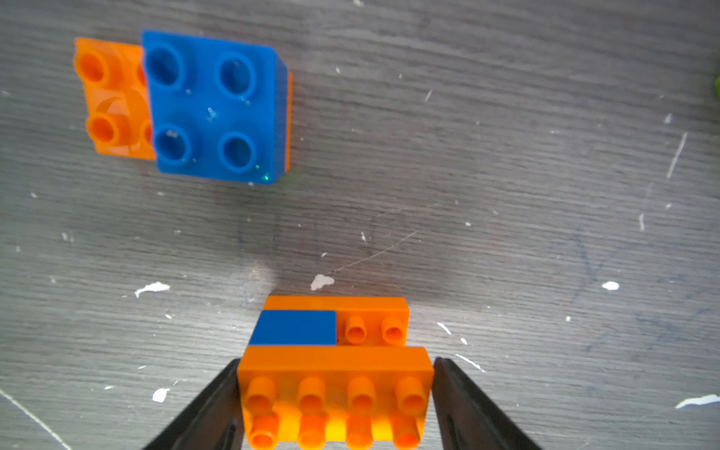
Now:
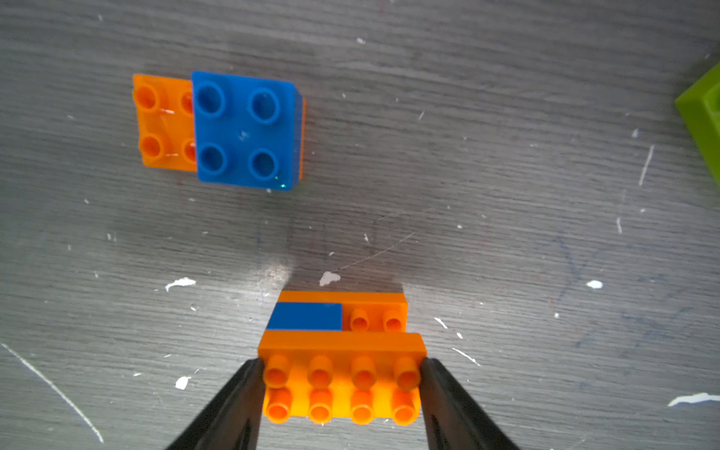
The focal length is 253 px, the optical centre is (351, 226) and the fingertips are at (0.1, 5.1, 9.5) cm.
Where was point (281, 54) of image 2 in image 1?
[262, 17]
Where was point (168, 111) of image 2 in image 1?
[122, 85]
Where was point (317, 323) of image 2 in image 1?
[308, 336]
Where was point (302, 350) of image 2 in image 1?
[290, 371]
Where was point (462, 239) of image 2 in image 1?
[470, 237]
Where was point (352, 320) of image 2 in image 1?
[348, 330]
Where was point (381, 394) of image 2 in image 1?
[381, 417]
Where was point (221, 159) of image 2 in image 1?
[184, 145]
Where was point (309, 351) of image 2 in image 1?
[299, 372]
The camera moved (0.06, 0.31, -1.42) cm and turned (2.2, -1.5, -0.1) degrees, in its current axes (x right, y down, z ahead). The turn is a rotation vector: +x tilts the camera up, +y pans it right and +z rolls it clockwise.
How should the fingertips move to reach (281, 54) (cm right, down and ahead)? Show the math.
Same point in image 1: (262, 17)
Lens distortion: small
With the camera's turn undone = (262, 17) rotated by (-2.2, 1.5, 0.1) degrees = (272, 34)
Shift in y = 34 - 54 = -20 px
Pixels from centre = 34 - 226 = -192 px
Depth = (focal length * move down - pixels from centre * move ahead) / shift = (253 * 0.31 - (-192) * (-1.42)) / (-20) = (78.43 - 272.64) / (-20) = -194.21 / (-20) = 9.7 cm
Right of the camera ≈ -2.7 cm
Down from the camera ≈ -6.2 cm
Offset = (right, down, depth) - fingertips = (-2.7, -6.2, 9.7) - (0.1, 5.1, 9.5) = (-2.8, -11.3, 0.2) cm
Between the fingers? no
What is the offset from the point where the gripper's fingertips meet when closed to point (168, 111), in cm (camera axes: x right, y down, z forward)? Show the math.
Same point in image 1: (122, 85)
Lens distortion: small
With the camera's turn undone = (122, 85) rotated by (-2.2, 1.5, 0.1) degrees = (138, 100)
Shift in x = 138 - 168 = -30 px
Pixels from centre = 138 - 351 = -213 px
Depth = (focal length * move right - pixels from centre * move ahead) / shift = (253 * 0.06 - (-213) * (-1.42)) / (-30) = (15.18 - 302.46) / (-30) = -287.28 / (-30) = 9.6 cm
Right of the camera ≈ -6.9 cm
Down from the camera ≈ -4.1 cm
Offset = (right, down, depth) - fingertips = (-6.9, -4.1, 9.6) - (0.1, 5.1, 9.5) = (-7.0, -9.2, 0.1) cm
Between the fingers? no
